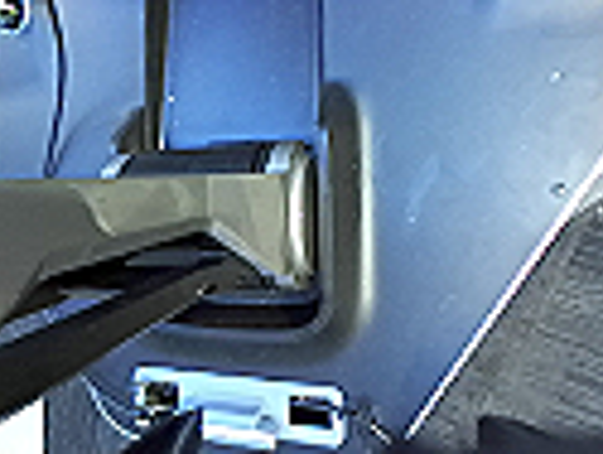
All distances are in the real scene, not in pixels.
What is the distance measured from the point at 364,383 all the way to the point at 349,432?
0.163 feet

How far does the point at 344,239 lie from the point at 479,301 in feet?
0.414

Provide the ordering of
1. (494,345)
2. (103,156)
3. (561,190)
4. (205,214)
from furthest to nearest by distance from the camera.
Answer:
(494,345) → (103,156) → (561,190) → (205,214)

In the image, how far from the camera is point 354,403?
39.7 centimetres

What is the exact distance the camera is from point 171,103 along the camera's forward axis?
46.3 centimetres

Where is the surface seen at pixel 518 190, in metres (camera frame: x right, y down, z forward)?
(0.179, -0.030, 0.364)

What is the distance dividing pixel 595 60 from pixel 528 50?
0.049m

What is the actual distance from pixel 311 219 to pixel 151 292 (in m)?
0.188

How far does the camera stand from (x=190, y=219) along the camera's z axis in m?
0.223

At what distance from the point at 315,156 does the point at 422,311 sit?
0.168 meters

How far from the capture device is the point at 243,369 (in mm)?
416

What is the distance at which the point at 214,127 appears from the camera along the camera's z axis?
45.1 centimetres

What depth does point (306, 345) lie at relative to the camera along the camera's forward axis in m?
0.403

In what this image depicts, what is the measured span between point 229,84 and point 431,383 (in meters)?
0.357

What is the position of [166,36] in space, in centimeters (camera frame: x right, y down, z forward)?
(-15.1, -21.4, 46.2)

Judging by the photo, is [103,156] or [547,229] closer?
[547,229]

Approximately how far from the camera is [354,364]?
0.397 m

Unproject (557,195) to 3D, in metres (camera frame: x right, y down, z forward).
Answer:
(0.206, -0.025, 0.357)

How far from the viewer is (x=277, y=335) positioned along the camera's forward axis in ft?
1.305

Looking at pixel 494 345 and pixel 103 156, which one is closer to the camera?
pixel 103 156

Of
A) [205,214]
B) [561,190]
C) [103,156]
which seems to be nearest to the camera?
[205,214]

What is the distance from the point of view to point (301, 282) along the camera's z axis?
363mm

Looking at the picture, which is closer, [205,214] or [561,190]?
[205,214]
